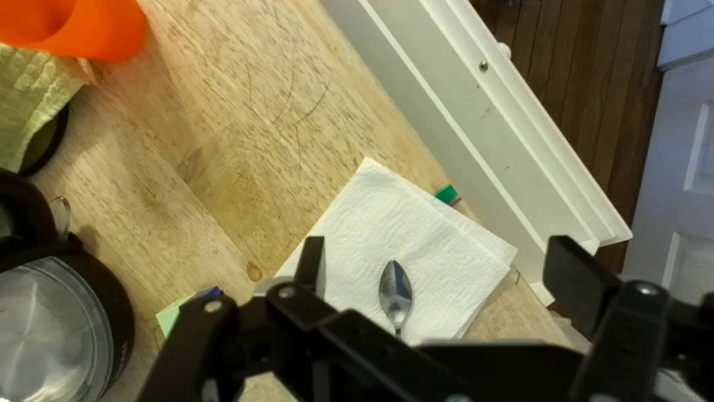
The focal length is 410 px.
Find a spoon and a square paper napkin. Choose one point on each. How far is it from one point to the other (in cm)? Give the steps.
Spoon: pixel (395, 292), depth ≈ 31.7 cm
Square paper napkin: pixel (423, 234), depth ≈ 32.1 cm
Gap across the image ≈ 5.0 cm
Depth gap = 32.1 − 31.7 = 0.4 cm
Straight-line distance = √(gap across the image² + depth gap²) = √(5.0² + 0.4²) = 5.0 cm
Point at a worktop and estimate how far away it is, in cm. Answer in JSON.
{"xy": [240, 111], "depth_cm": 32.5}
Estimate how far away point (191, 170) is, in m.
0.333
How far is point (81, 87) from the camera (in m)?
0.332
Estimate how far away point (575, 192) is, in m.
0.424
